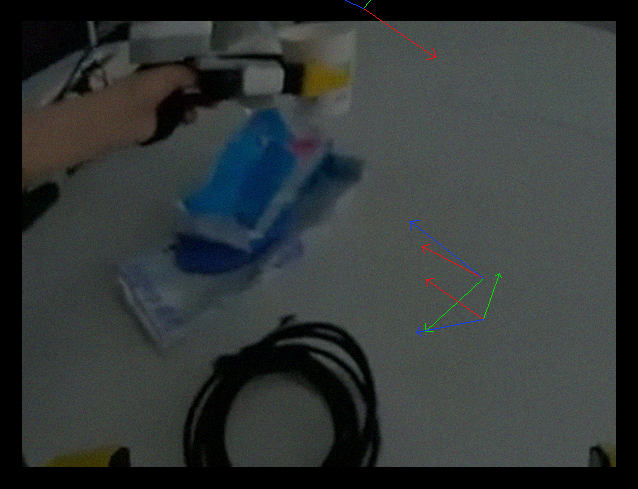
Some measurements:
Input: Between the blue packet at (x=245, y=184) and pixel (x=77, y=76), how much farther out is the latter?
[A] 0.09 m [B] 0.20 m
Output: [B] 0.20 m
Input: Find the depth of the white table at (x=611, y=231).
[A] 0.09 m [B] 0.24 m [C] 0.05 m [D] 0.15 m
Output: [B] 0.24 m
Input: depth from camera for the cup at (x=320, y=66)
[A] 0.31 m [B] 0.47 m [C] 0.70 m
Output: [A] 0.31 m
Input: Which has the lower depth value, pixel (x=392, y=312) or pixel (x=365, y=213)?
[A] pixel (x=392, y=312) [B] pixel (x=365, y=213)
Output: [A] pixel (x=392, y=312)
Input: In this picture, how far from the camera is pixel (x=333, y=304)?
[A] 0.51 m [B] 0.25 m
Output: [B] 0.25 m
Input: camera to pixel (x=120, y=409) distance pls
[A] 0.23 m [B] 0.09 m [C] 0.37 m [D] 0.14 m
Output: [A] 0.23 m
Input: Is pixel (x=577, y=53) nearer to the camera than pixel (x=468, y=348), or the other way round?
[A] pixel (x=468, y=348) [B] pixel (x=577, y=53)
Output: [A] pixel (x=468, y=348)
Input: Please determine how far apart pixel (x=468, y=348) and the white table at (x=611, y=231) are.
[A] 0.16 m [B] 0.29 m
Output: [A] 0.16 m
